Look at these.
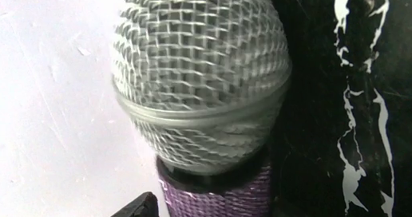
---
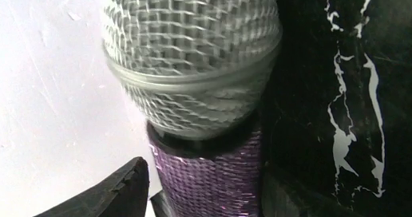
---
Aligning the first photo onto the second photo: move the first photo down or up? up
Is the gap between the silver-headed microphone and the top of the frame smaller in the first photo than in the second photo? no
